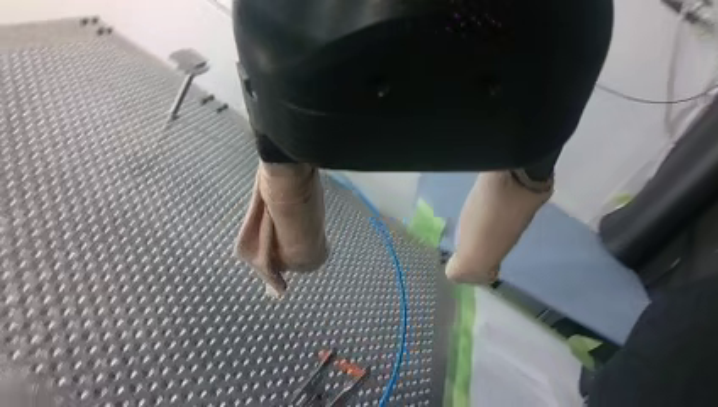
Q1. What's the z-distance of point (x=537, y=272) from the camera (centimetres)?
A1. Its depth is about 110.1 centimetres.

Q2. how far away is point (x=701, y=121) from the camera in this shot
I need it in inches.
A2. Roughly 53.1 inches from the viewpoint.

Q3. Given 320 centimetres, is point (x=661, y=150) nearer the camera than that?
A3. Yes.

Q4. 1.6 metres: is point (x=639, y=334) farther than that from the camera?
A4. No.

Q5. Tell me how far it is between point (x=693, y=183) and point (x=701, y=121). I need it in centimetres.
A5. Close to 22.3 centimetres.

